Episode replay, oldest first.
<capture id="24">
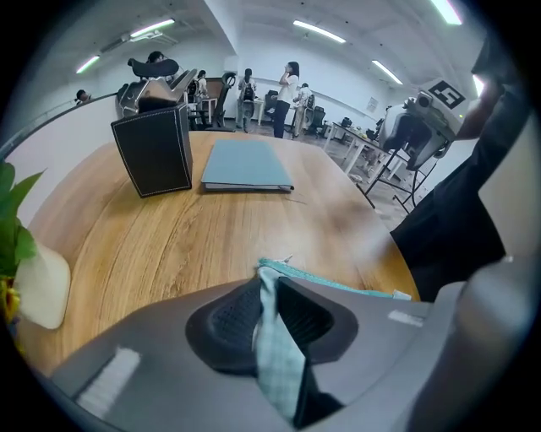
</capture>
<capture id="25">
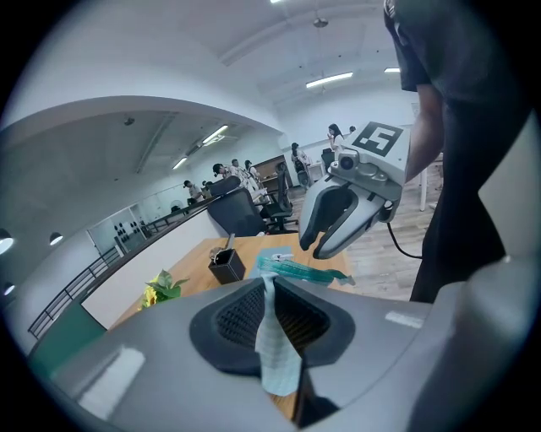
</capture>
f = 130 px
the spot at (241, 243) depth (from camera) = 74.8 cm
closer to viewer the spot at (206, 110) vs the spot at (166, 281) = the spot at (166, 281)
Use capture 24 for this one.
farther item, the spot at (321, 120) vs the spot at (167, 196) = the spot at (321, 120)
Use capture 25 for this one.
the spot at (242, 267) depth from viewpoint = 49.9 cm
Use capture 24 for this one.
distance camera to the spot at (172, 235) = 12.9 cm
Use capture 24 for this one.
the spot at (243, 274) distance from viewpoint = 12.1 cm
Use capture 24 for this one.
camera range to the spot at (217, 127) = 88.0 cm
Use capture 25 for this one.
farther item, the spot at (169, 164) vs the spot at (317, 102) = the spot at (169, 164)
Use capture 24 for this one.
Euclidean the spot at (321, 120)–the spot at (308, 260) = 484.9 cm
